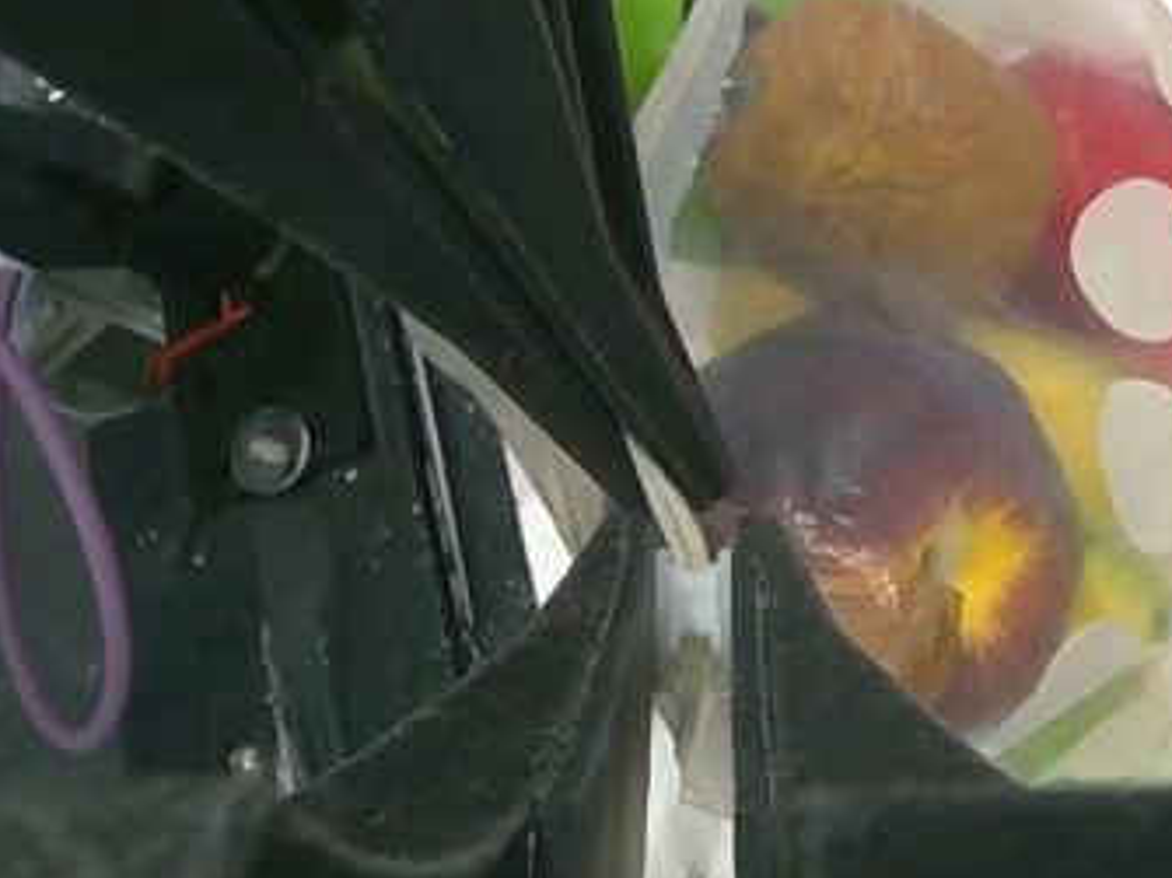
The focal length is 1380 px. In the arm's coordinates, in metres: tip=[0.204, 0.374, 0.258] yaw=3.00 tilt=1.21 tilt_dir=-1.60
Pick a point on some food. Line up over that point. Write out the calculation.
Food: pixel (883, 442)
Going straight down, the gripper lands at: (1002, 709)
Gap right in the image ≈ 0.010 m, ignoring height (the point only appears left of the landing spot because of the viewpoint)
Gap up in the image ≈ 0.024 m
Image right, in the arm's axes = (cos(yaw), sin(yaw)) = (cos(3.00), sin(3.00)) = (-0.990, 0.141)
Image up, in the arm's axes = (-sin(yaw), cos(yaw)) = (-0.141, -0.990)
Move = gap right * image right + gap up * image up = 0.010 * (-0.990, 0.141) + 0.024 * (-0.141, -0.990) = (-0.013, -0.022) m
Target = tip + move = (0.204, 0.374) + (-0.013, -0.022) = (0.191, 0.352) m
Distance to move = sqrt((-0.013)^2 + (-0.022)^2) = 0.026 m
Lined up before the move (within 0.02 m)? 0.026 >= 0.02, so no
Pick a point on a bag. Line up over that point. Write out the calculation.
Bag: pixel (963, 201)
Going straight down, the gripper lands at: (1002, 709)
Gap right in the image ≈ 0.022 m, ignoring height (the point only appears left of the landing spot because of the viewpoint)
Gap up in the image ≈ 0.064 m
Image right, in the arm's axes = (cos(yaw), sin(yaw)) = (cos(3.00), sin(3.00)) = (-0.990, 0.141)
Image up, in the arm's axes = (-sin(yaw), cos(yaw)) = (-0.141, -0.990)
Move = gap right * image right + gap up * image up = 0.022 * (-0.990, 0.141) + 0.064 * (-0.141, -0.990) = (-0.031, -0.060) m
Target = tip + move = (0.204, 0.374) + (-0.031, -0.060) = (0.173, 0.314) m
Distance to move = sqrt((-0.031)^2 + (-0.060)^2) = 0.068 m
Lined up before the move (within 0.02 m)? 0.068 >= 0.02, so no
